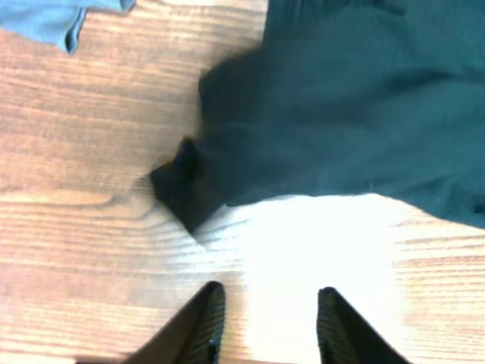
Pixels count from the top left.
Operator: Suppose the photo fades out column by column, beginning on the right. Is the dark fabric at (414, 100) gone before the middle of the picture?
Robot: yes
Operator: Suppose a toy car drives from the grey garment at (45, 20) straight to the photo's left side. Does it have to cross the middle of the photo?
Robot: no
